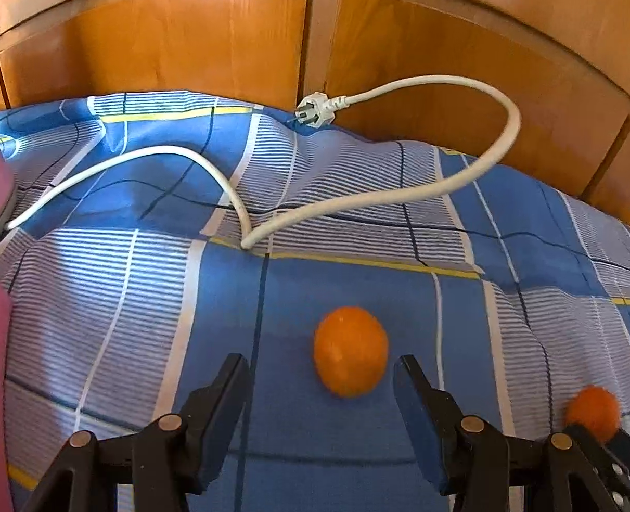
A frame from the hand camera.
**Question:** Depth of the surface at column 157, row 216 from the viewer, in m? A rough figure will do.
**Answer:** Close to 0.17 meters.

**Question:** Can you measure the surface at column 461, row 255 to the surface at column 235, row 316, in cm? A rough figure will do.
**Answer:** Around 15 centimeters, point to point.

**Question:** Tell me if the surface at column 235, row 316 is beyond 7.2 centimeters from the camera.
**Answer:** Yes.

